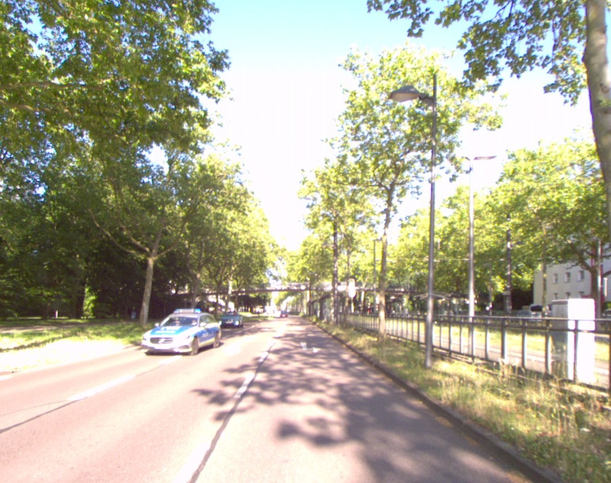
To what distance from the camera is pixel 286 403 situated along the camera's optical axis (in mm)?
8137

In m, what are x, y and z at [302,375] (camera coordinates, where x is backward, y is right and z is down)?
(-11.53, -0.11, 3.38)

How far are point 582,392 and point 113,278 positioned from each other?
4674cm

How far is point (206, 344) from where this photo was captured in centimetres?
1719

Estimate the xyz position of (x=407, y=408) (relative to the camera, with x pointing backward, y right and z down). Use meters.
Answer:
(-7.53, 1.66, 2.74)

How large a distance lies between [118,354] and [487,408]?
15138 mm

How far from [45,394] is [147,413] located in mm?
3161

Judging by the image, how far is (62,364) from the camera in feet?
46.5

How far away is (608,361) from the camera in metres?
13.2

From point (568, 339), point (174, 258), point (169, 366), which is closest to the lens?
point (568, 339)

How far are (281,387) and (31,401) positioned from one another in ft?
16.2

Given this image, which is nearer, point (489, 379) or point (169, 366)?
point (489, 379)

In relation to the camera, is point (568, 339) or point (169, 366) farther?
point (169, 366)

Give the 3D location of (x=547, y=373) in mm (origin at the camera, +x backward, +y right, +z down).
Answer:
(-6687, 3416, 1883)

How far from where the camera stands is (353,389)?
9.32 meters

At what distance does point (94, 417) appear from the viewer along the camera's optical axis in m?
7.23

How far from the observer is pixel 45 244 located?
40190 millimetres

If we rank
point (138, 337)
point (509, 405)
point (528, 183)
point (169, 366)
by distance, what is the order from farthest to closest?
point (528, 183), point (138, 337), point (169, 366), point (509, 405)

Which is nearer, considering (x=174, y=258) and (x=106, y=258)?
(x=106, y=258)

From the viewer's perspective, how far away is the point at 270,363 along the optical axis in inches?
547

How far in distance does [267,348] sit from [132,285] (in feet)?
101

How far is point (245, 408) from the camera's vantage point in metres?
7.73

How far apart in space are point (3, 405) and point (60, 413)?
1541 millimetres
